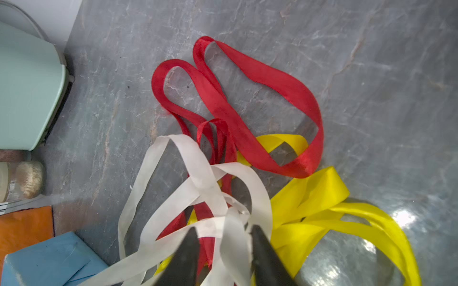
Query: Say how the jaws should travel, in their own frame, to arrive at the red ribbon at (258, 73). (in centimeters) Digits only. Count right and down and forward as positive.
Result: (+3.1, -7.5, +10.1)
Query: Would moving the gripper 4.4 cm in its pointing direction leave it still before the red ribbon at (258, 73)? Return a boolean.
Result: true
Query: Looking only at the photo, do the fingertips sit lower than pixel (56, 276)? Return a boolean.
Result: false
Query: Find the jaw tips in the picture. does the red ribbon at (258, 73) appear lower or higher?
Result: higher
